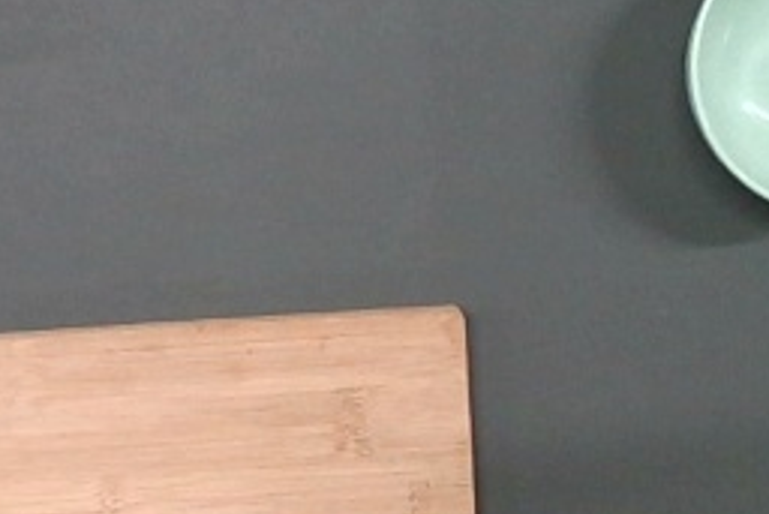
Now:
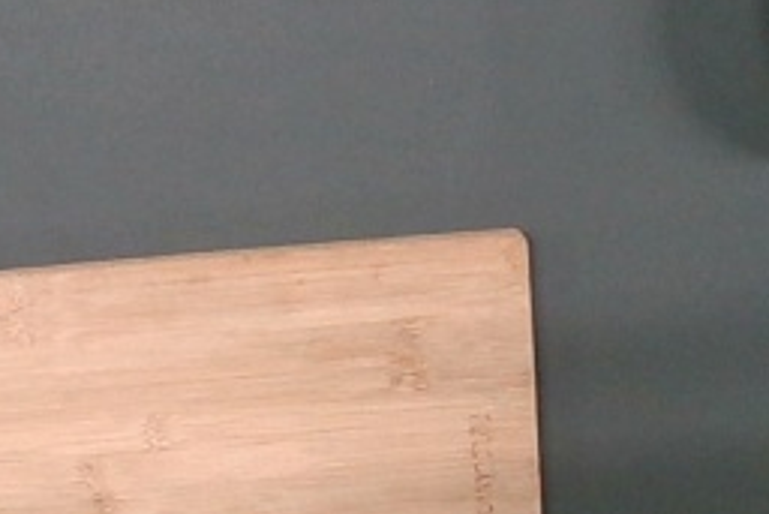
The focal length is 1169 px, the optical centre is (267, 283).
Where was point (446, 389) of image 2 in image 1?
[387, 456]
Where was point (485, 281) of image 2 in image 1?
[425, 353]
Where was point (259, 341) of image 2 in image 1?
[211, 407]
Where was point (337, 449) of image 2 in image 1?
[284, 512]
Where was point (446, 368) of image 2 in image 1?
[387, 435]
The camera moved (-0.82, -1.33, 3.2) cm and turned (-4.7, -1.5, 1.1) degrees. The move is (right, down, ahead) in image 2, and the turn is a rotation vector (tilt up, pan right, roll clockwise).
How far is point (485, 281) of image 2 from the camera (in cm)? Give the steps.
In image 1: (425, 353)
Lens distortion: small
With the camera's turn undone = (425, 353) rotated by (4.7, 1.5, -1.1) degrees = (456, 254)
Shift in x = 456 - 485 = -29 px
Pixels from centre = 456 - 267 = 189 px
Depth = (focal length × move right - pixels from centre × move ahead) / shift = (1169 × (-0.82) - 189 × 3.2) / (-29) = (-958.58 - 604.8) / (-29) = -1563.38 / (-29) = 53.9 cm
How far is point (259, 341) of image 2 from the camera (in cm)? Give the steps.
In image 1: (211, 407)
Lens distortion: small
With the camera's turn undone = (211, 407) rotated by (4.7, 1.5, -1.1) degrees = (243, 311)
Shift in y = 311 - 341 = -30 px
Pixels from centre = 311 - 283 = 28 px
Depth = (focal length × move down - pixels from centre × move ahead) / shift = (1169 × (-1.33) - 28 × 3.2) / (-30) = (-1554.77 - 89.6) / (-30) = -1644.37 / (-30) = 54.8 cm
